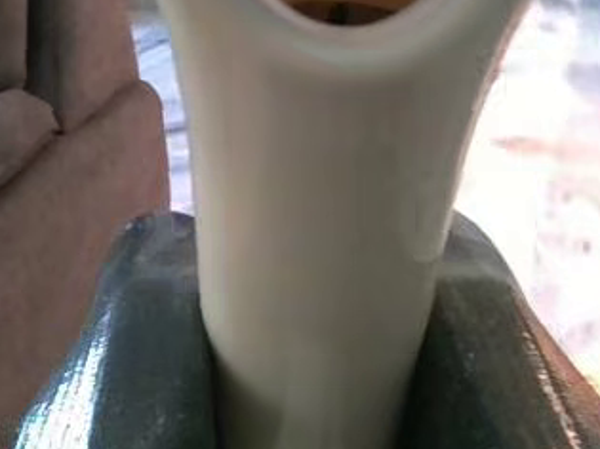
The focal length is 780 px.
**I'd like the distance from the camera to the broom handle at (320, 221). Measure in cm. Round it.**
About 6 centimeters.

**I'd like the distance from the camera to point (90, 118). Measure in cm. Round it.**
About 97 centimeters.

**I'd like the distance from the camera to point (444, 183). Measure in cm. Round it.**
About 6 centimeters.

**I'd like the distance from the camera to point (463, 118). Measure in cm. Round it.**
About 6 centimeters.

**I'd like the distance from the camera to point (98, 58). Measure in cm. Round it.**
About 97 centimeters.

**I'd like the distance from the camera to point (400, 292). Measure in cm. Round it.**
About 6 centimeters.

